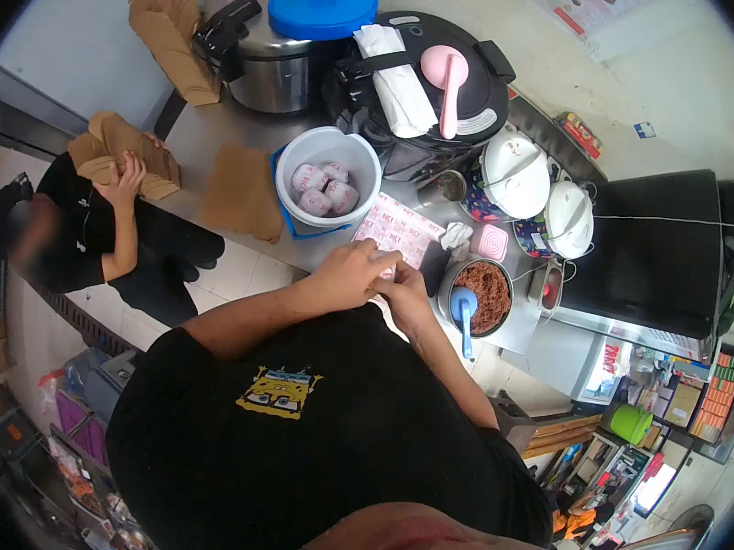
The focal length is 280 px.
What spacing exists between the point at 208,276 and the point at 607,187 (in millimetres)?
1963

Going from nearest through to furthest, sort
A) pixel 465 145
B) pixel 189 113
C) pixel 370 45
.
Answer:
1. pixel 370 45
2. pixel 465 145
3. pixel 189 113

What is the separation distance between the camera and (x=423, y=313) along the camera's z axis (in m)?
0.441

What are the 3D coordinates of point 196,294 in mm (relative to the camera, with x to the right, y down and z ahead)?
(-959, 110, 1379)

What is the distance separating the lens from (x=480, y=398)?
1.414 feet

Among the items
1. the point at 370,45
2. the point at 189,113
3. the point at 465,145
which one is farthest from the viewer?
the point at 189,113

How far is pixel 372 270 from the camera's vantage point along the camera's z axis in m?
0.446

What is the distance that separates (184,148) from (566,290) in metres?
1.376

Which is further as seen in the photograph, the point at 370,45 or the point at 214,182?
the point at 214,182

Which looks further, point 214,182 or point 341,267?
point 214,182

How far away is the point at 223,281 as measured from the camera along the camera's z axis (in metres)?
1.422

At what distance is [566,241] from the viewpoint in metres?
0.703

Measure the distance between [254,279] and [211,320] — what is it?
116.2cm

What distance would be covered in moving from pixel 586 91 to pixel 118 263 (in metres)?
1.420

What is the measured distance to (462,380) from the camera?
436 millimetres

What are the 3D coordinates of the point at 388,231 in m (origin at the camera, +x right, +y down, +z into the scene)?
(0.064, -0.127, 0.819)

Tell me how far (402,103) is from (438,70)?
14.6 cm

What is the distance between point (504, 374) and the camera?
1903mm

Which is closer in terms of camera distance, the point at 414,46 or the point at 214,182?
the point at 414,46

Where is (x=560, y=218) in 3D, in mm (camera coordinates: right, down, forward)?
(578, -167, 685)

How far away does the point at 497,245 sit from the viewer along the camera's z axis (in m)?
0.812

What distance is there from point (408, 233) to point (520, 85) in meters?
0.621

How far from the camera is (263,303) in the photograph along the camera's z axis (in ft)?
1.290
